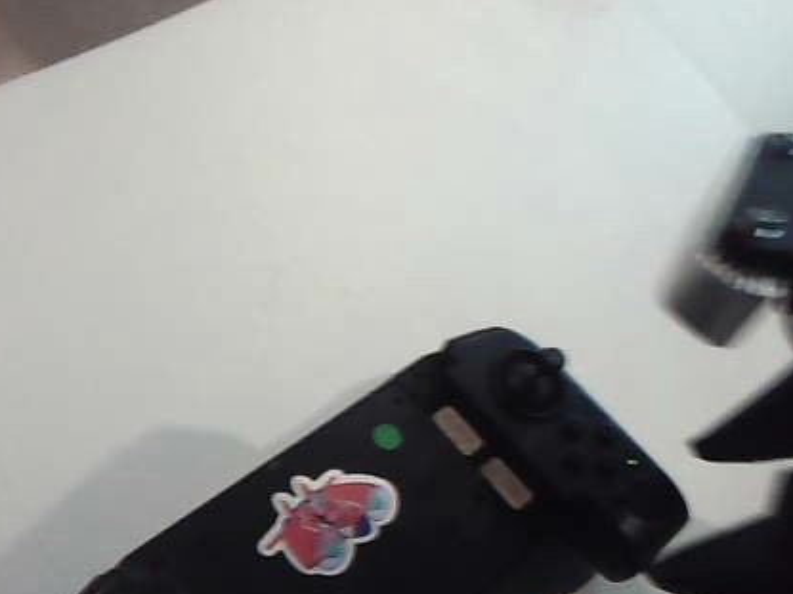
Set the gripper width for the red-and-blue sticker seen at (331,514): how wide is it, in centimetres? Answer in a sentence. A gripper closing on the red-and-blue sticker seen at (331,514) needs an opening of about 3.7 cm.
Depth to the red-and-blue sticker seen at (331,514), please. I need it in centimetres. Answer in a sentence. Relative to the camera, the red-and-blue sticker seen at (331,514) sits at a depth of 29.2 cm.
